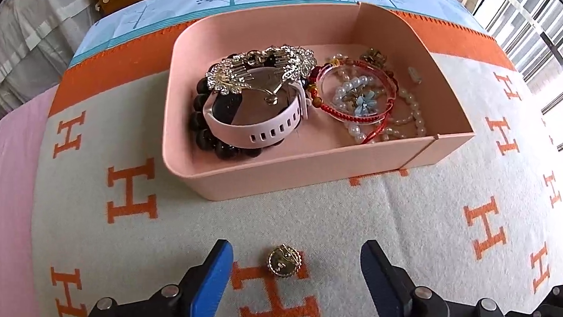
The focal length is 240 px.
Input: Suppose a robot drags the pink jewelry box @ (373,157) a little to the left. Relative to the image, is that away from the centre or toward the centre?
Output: Toward the centre
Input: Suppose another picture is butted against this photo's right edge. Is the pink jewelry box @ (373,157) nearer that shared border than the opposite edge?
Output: Yes
